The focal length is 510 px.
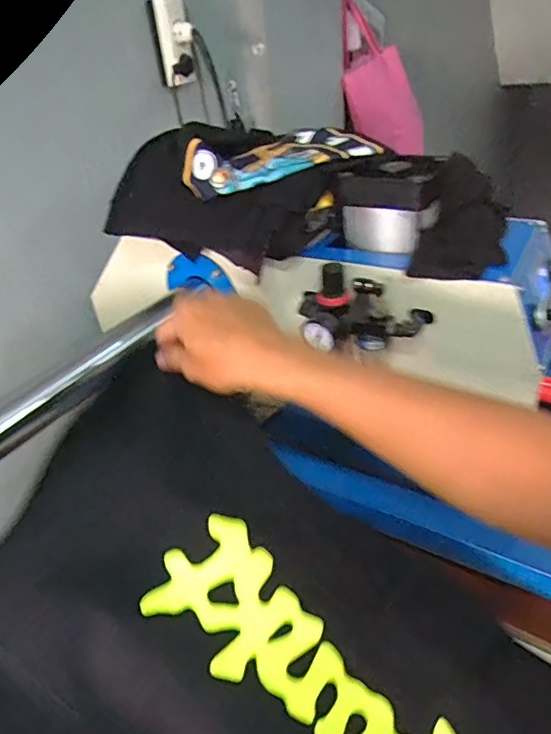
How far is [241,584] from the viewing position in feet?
1.430

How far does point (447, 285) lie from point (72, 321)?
0.653 m

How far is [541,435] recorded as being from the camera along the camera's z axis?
0.317 m

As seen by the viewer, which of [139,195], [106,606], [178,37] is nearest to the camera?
[106,606]

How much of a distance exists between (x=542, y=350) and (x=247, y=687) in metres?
0.416

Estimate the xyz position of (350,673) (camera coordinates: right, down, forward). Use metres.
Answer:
(0.062, 0.251, 0.421)

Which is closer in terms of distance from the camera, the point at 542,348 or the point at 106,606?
the point at 106,606

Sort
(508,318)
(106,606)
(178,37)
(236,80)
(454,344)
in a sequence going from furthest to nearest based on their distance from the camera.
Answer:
(236,80) > (178,37) > (454,344) > (508,318) > (106,606)

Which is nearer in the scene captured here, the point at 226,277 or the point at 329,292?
the point at 329,292

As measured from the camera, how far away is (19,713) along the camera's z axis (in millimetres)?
347

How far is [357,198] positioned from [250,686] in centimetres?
49.0

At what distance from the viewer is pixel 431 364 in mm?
587

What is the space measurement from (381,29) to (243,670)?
200.9 cm

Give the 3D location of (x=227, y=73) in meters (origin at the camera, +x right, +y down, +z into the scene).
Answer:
(-0.113, -0.694, 1.196)

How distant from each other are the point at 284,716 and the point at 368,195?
50.1 centimetres

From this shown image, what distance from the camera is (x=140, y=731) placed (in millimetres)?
364

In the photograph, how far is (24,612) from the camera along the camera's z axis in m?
0.369

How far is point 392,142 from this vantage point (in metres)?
1.438

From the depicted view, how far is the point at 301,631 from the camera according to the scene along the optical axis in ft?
1.402

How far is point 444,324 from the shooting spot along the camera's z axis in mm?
548

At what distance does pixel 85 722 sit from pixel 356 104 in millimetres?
1562

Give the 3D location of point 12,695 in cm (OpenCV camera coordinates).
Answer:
(-17.8, 22.2, 35.0)

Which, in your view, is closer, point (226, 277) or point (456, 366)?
point (456, 366)
